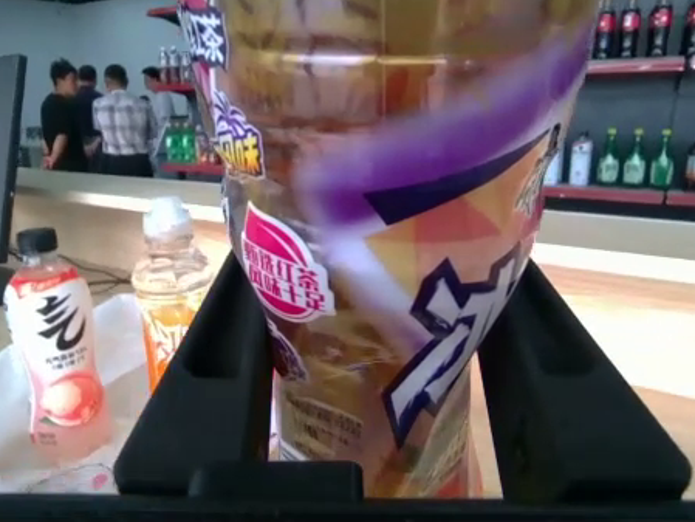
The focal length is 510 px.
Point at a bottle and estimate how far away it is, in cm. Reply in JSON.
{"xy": [47, 295], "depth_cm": 42.0}
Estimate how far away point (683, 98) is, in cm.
182.4
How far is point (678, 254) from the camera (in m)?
0.429
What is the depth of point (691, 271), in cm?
41.6
